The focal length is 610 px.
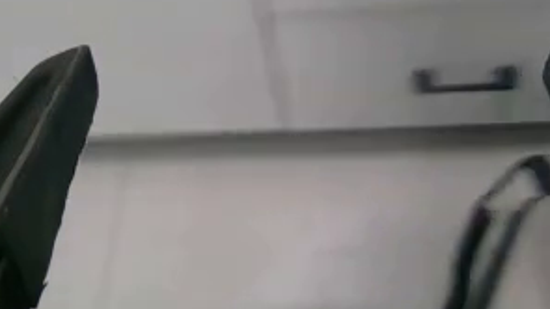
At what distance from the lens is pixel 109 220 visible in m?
0.779

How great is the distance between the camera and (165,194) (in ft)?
2.595

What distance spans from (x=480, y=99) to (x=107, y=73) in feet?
1.298

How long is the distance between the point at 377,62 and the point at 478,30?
3.97 inches

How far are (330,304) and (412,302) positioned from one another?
0.092 metres

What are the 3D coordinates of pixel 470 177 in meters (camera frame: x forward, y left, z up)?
(0.767, -0.245, -0.028)

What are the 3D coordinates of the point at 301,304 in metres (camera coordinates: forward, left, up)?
(0.717, -0.030, -0.170)

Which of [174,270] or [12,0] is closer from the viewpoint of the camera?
[12,0]

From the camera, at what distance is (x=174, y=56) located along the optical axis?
594mm

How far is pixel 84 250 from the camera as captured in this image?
0.765 metres

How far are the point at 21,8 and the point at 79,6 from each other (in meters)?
0.052

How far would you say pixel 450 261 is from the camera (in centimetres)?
72.4

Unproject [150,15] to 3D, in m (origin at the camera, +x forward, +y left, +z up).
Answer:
(0.540, 0.113, 0.125)

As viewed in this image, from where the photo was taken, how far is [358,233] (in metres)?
0.753

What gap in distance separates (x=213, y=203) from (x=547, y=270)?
0.415m

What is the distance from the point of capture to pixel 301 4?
0.527m

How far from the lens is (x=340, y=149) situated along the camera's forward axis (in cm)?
79.7

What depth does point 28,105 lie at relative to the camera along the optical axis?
10.8 centimetres

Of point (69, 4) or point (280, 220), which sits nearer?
point (69, 4)

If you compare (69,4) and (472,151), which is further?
(472,151)

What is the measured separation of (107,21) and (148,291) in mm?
339
